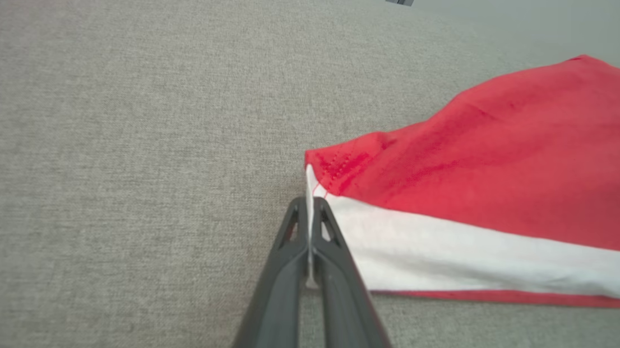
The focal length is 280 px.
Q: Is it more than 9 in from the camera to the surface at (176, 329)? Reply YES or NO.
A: NO
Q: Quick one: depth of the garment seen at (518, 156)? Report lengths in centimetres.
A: Somewhere near 16 cm.
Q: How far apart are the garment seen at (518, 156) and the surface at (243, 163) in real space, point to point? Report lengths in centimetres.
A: Best guess: 15 cm.
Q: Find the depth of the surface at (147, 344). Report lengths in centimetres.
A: Maybe 9 cm.
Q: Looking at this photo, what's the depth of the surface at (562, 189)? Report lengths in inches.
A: Roughly 6 in from the viewpoint.
